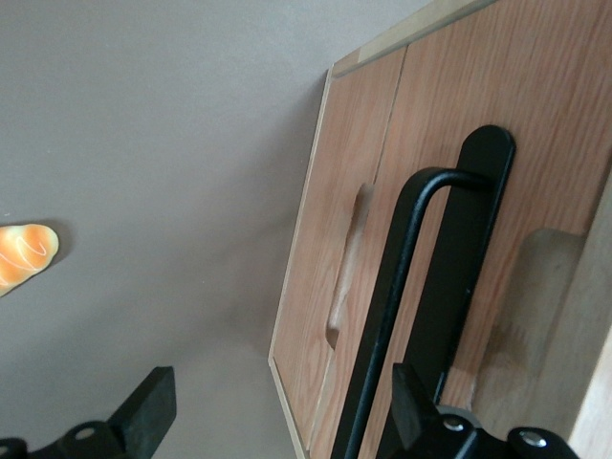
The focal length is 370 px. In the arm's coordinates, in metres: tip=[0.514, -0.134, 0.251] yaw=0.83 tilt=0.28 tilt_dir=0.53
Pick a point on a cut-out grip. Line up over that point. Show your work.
Cut-out grip: pixel (348, 259)
Spot straight below the gripper: (235, 234)
Error right in the image ≈ 0.066 m
Error up in the image ≈ 0.011 m (as if seen from straight overhead; perspective puts the point's pixel below the landing spot)
Image right, in the arm's axes = (cos(yaw), sin(yaw)) = (cos(0.83), sin(0.83)) = (0.675, 0.738)
Image up, in the arm's axes = (-sin(yaw), cos(yaw)) = (-0.738, 0.675)
Move = error right * image right + error up * image up = 0.066 * (0.675, 0.738) + 0.011 * (-0.738, 0.675) = (0.036, 0.056) m
Goal = tip + move = (0.514, -0.134) + (0.036, 0.056) = (0.550, -0.078) m
Distance to move = sqrt(0.036^2 + 0.056^2) = 0.067 m
Lined up before the move (within 0.02 m)? 0.067 >= 0.02, so no
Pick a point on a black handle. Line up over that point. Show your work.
Black handle: pixel (392, 316)
Spot straight below the gripper: (235, 234)
Error right in the image ≈ 0.045 m
Error up in the image ≈ 0.019 m (as if seen from straight overhead; perspective puts the point's pixel below the landing spot)
Image right, in the arm's axes = (cos(yaw), sin(yaw)) = (cos(0.83), sin(0.83)) = (0.675, 0.738)
Image up, in the arm's axes = (-sin(yaw), cos(yaw)) = (-0.738, 0.675)
Move = error right * image right + error up * image up = 0.045 * (0.675, 0.738) + 0.019 * (-0.738, 0.675) = (0.016, 0.046) m
Goal = tip + move = (0.514, -0.134) + (0.016, 0.046) = (0.530, -0.088) m
Distance to move = sqrt(0.016^2 + 0.046^2) = 0.049 m
Lined up before the move (within 0.02 m)? 0.049 >= 0.02, so no
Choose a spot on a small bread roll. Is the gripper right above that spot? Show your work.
Small bread roll: pixel (24, 252)
Spot straight below the gripper: (235, 234)
Error right in the image ≈ -0.178 m
Error up in the image ≈ 0.003 m
Image right, in the arm's axes = (cos(yaw), sin(yaw)) = (cos(0.83), sin(0.83)) = (0.675, 0.738)
Image up, in the arm's axes = (-sin(yaw), cos(yaw)) = (-0.738, 0.675)
Move = error right * image right + error up * image up = -0.178 * (0.675, 0.738) + 0.003 * (-0.738, 0.675) = (-0.122, -0.129) m
Goal = tip + move = (0.514, -0.134) + (-0.122, -0.129) = (0.392, -0.263) m
Distance to move = sqrt((-0.122)^2 + (-0.129)^2) = 0.178 m
Lined up (within 0.02 m)? 0.178 >= 0.02, so no
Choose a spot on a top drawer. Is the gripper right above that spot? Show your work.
Top drawer: pixel (477, 76)
Spot straight below the gripper: (235, 234)
Error right in the image ≈ 0.094 m
Error up in the image ≈ 0.118 m
Image right, in the arm's axes = (cos(yaw), sin(yaw)) = (cos(0.83), sin(0.83)) = (0.675, 0.738)
Image up, in the arm's axes = (-sin(yaw), cos(yaw)) = (-0.738, 0.675)
Move = error right * image right + error up * image up = 0.094 * (0.675, 0.738) + 0.118 * (-0.738, 0.675) = (-0.024, 0.149) m
Goal = tip + move = (0.514, -0.134) + (-0.024, 0.149) = (0.490, 0.015) m
Distance to move = sqrt((-0.024)^2 + 0.149^2) = 0.151 m
Lined up (within 0.02 m)? 0.151 >= 0.02, so no
